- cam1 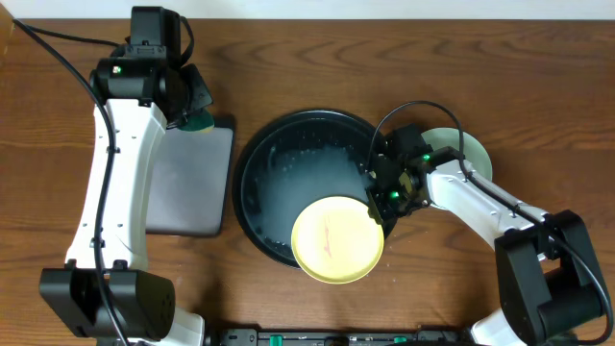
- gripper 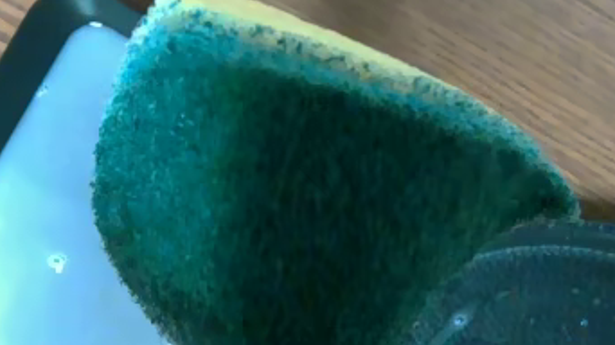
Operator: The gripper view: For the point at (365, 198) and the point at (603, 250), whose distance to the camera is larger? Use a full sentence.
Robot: Of the point at (365, 198) and the point at (603, 250), the more remote from the camera is the point at (603, 250).
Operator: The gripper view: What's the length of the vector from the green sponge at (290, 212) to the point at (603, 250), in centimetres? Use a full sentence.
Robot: The straight-line distance between the green sponge at (290, 212) and the point at (603, 250) is 31.6 cm.
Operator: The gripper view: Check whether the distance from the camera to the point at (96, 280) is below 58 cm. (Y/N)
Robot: Y
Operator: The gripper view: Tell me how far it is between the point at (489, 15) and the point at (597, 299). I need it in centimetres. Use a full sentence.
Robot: In the real scene, the point at (489, 15) and the point at (597, 299) are separated by 17.0 cm, point to point.
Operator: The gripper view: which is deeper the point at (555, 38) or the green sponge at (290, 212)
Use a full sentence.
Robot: When the point at (555, 38) and the green sponge at (290, 212) are compared by camera distance, the farther is the point at (555, 38).
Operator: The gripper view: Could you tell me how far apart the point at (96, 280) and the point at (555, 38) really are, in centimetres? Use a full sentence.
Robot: A straight line from the point at (96, 280) to the point at (555, 38) would be 29.2 cm long.
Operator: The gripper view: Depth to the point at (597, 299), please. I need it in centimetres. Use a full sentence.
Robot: From the lens, the point at (597, 299) is about 33.1 cm away.
